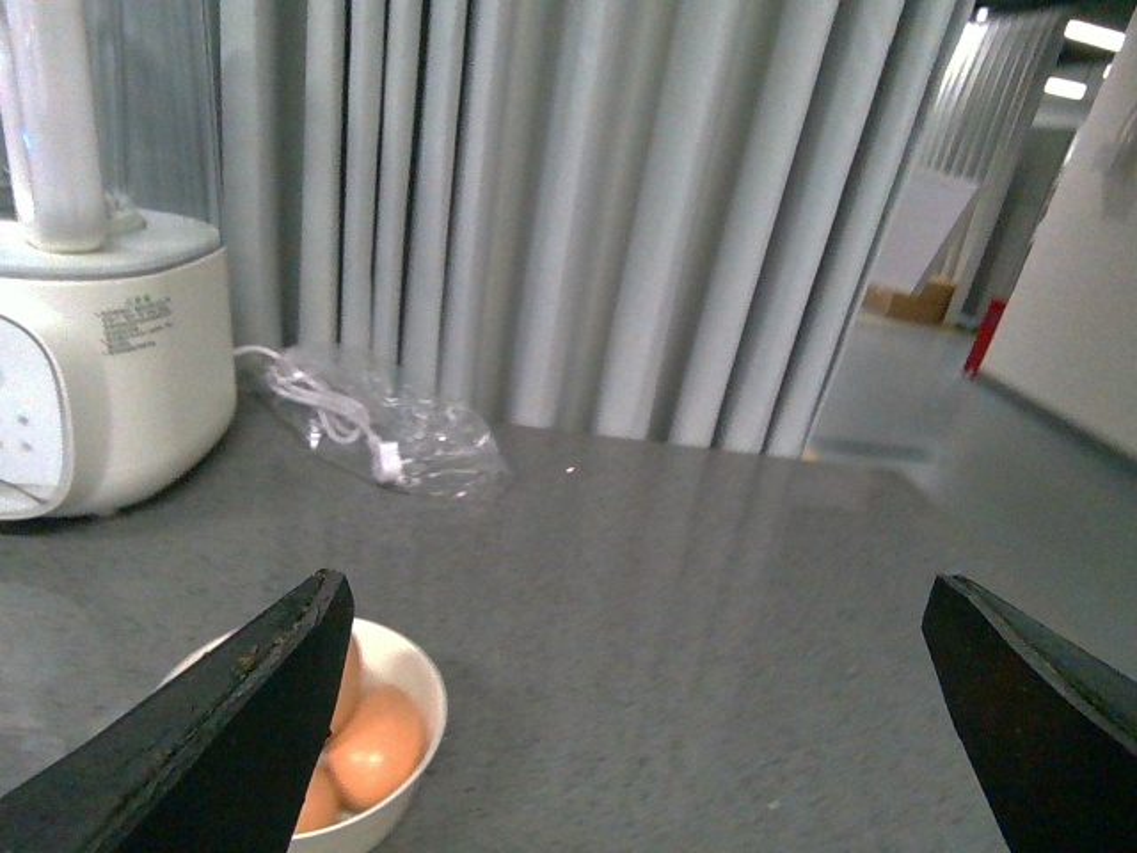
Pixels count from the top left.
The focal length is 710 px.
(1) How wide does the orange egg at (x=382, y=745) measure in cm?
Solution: 3.3 centimetres
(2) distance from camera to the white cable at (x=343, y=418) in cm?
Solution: 61.7 centimetres
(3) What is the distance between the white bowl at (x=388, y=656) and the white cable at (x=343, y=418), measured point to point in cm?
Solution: 32.0 centimetres
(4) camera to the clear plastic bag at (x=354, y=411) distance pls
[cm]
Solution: 61.5 centimetres
